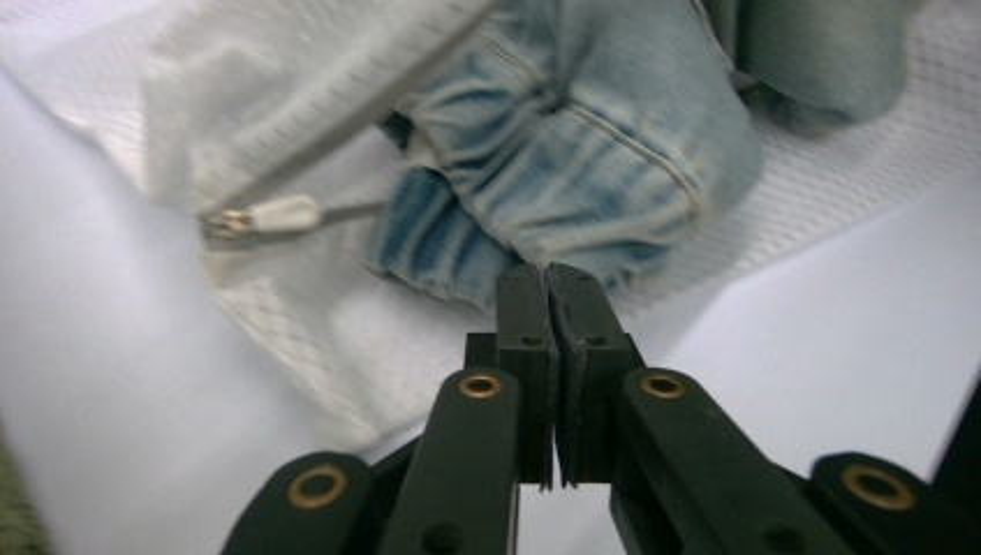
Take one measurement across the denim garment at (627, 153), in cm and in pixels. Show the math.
True size ≈ 10.0 cm
Edge pixels: (431, 153), (760, 153)
Size in the image = 760 − 431 = 329 px
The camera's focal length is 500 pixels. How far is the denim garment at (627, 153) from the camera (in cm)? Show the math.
Depth = focal length × true size / size in the image = 500 × 10.0 / 329 = 15.2 cm
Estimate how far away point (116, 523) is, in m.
0.143
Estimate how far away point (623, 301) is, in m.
0.182
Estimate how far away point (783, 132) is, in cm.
22.6
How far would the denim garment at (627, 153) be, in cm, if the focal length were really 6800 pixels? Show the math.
Depth = focal length × true size / size in the image = 6800 × 10.0 / 329 = 206.7 cm
